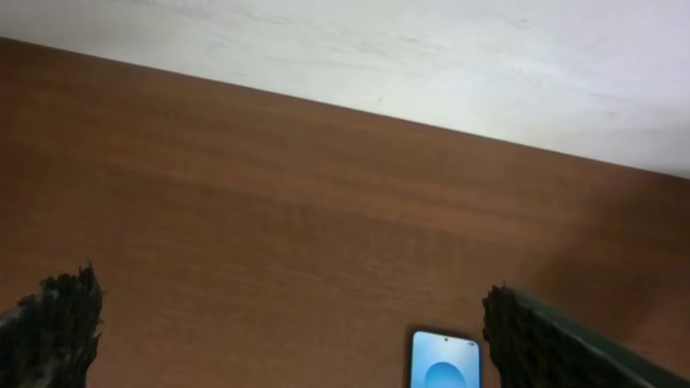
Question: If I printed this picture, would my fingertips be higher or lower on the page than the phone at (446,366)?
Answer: higher

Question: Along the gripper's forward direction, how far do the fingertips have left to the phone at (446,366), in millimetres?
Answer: 224 mm

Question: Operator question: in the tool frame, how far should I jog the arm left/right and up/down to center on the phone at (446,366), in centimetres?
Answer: 15.4 cm right, then 31.7 cm down

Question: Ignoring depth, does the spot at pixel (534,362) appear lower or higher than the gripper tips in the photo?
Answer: lower

